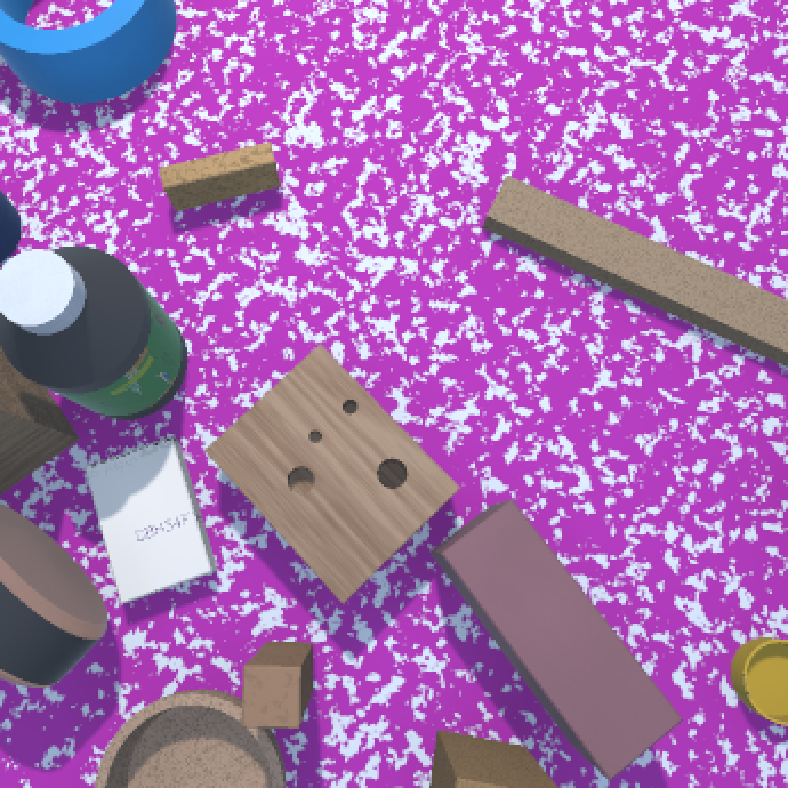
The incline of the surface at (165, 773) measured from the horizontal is 0°.
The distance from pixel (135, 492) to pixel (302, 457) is 3 in.
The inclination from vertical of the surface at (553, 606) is 90°.
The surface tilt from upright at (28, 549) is 0°.
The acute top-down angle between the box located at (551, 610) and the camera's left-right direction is 53°.
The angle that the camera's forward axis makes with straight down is 11°.
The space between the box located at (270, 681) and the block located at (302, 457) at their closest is 1 in.
